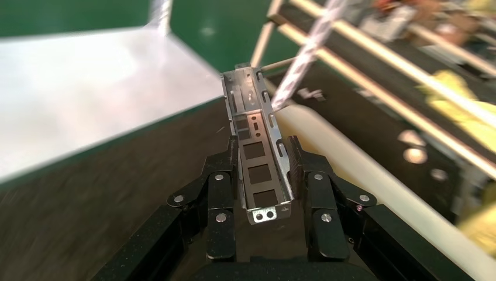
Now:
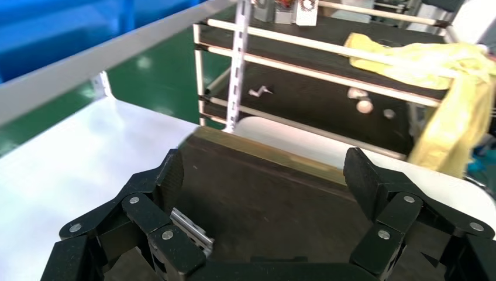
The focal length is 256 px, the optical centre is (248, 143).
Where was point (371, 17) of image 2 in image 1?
[463, 64]
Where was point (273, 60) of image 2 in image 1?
[345, 64]
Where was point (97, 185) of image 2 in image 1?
[109, 111]
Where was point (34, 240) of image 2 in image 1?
[16, 139]
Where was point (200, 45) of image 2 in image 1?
[274, 19]
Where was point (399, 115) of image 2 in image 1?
[449, 179]
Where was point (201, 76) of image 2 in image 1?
[261, 54]
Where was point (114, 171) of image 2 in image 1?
[133, 105]
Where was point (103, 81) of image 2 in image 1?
[163, 9]
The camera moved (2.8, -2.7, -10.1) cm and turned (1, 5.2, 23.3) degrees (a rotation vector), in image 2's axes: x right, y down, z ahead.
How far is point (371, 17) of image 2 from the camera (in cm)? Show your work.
Same point in image 1: (463, 64)
Lens distortion: small
Corrected for the turn = (463, 64) rotated by (-1, -5.2, -23.3) degrees = (382, 5)
Disparity in y = 5 − 17 = -12 px
Pixels from centre = 5 − 143 = -138 px
Depth = (focal length × move down − pixels from centre × move ahead) / disparity = (256 × (-2.7) − (-138) × (-10.1)) / (-12) = (-691.2 − 1393.8) / (-12) = -2085 / (-12) = 173.8 cm
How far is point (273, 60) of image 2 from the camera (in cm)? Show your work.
Same point in image 1: (345, 64)
Lens distortion: small
Corrected for the turn = (345, 64) rotated by (-1, -5.2, -23.3) degrees = (283, 44)
Disparity in y = 44 − 60 = -16 px
Pixels from centre = 44 − 143 = -99 px
Depth = (focal length × move down − pixels from centre × move ahead) / disparity = (256 × (-2.7) − (-99) × (-10.1)) / (-16) = (-691.2 − 999.9) / (-16) = -1691.1 / (-16) = 105.7 cm
